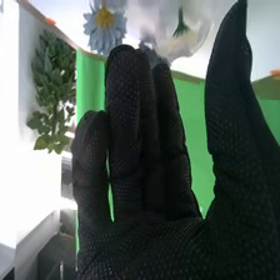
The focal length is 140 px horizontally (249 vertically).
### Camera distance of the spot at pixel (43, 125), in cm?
198.0

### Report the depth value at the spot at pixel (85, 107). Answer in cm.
106.7

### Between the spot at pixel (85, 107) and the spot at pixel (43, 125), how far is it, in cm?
133.0

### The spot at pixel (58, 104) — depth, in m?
2.092

